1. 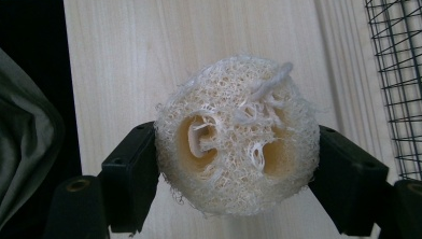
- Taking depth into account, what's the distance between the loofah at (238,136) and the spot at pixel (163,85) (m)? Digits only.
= 0.133
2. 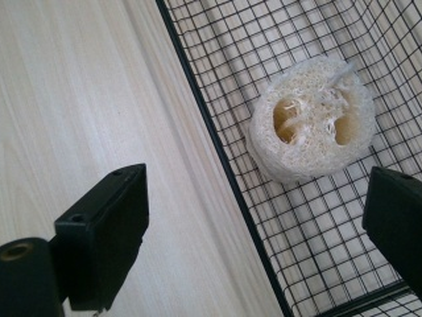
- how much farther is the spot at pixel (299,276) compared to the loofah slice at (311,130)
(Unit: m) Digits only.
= 0.064
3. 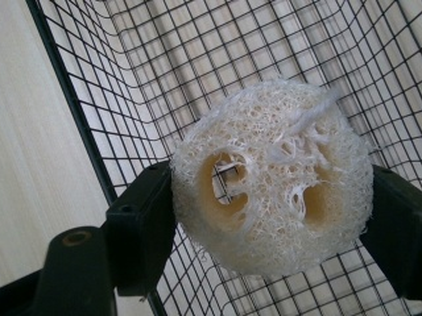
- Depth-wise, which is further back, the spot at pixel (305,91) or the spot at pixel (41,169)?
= spot at pixel (41,169)
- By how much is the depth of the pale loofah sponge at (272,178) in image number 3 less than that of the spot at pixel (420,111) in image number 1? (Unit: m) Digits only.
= 0.108
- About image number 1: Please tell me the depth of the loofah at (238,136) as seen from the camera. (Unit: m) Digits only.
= 0.072
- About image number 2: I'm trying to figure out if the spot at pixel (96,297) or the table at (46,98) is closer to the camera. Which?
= spot at pixel (96,297)
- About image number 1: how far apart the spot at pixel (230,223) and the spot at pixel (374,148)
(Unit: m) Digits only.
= 0.126
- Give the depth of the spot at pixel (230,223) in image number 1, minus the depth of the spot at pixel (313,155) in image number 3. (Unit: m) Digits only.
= 0.112
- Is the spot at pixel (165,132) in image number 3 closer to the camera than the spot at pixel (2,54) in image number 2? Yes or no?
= yes
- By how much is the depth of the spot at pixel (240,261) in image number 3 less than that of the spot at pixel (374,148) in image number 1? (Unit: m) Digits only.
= 0.103
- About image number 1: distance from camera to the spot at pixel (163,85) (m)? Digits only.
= 0.192
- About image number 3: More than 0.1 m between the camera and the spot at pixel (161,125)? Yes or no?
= yes
